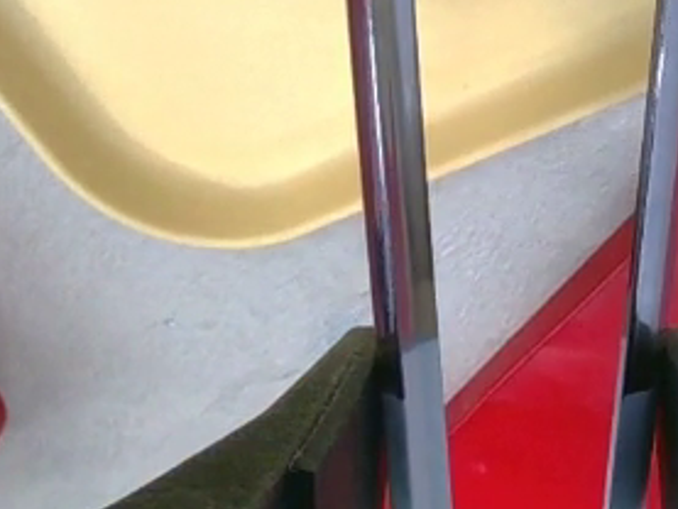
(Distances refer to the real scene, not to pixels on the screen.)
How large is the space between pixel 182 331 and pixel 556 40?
10.7 centimetres

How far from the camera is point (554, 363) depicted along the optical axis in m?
0.237

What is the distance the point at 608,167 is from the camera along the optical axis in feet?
0.686

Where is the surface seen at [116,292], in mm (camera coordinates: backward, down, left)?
(-240, 8, 46)

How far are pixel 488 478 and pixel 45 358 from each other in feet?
0.349

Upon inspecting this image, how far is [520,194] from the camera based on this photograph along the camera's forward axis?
0.215m

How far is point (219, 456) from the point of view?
0.101m

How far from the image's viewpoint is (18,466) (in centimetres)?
27.6

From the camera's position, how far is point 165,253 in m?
0.233

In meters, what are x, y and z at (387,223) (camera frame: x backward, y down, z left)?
(-0.122, -0.003, -0.006)

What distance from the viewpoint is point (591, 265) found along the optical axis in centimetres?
22.2

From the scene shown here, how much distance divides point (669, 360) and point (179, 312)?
13.9cm

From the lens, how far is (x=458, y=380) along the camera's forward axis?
0.809 feet

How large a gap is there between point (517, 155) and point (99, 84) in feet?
0.263

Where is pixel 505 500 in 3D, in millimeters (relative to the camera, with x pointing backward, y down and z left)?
(-265, 62, -42)

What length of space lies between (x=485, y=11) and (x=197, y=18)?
5.2 cm

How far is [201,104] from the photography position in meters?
0.208
